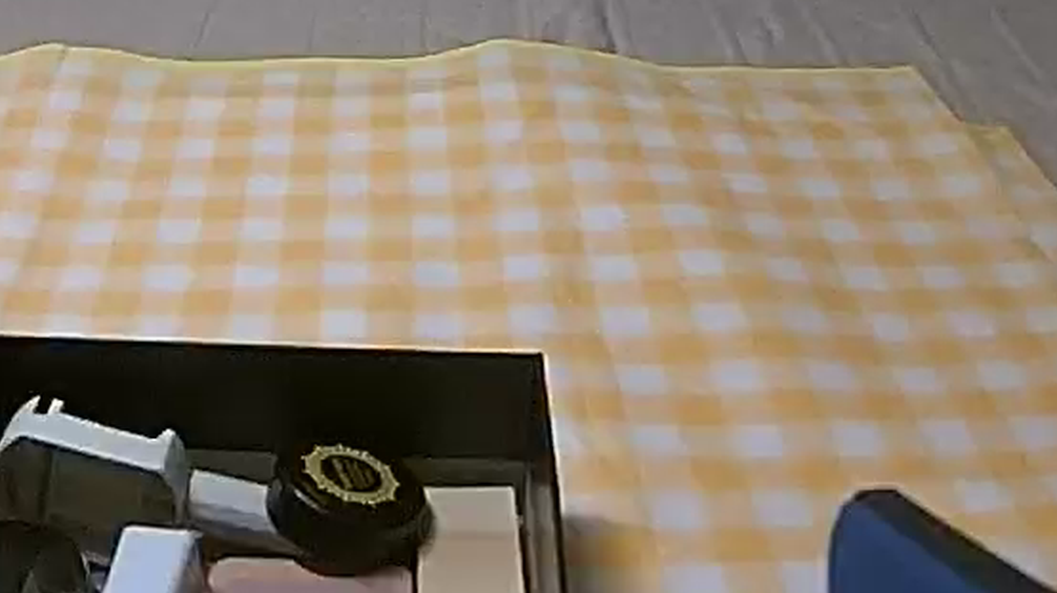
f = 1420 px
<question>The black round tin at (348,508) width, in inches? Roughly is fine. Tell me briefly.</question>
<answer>Probably around 2 inches.</answer>
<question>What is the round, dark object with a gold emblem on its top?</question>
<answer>It appears to be a round black container or lid with a gold design.</answer>
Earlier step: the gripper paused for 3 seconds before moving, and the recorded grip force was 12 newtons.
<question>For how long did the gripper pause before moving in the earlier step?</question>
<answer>The gripper paused for 3 seconds before moving.</answer>
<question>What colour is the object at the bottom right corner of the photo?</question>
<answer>Blue and black</answer>
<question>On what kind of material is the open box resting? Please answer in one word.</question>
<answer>Cloth</answer>
